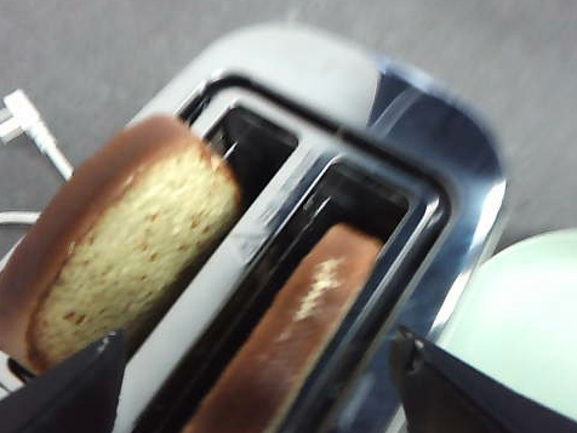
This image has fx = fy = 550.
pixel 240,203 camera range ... 24.2 cm
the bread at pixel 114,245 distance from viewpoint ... 19.5 cm
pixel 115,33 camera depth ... 51.1 cm
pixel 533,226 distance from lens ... 41.4 cm
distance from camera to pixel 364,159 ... 23.3 cm
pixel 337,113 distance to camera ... 24.3 cm
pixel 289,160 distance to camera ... 23.6 cm
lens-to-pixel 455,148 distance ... 23.3 cm
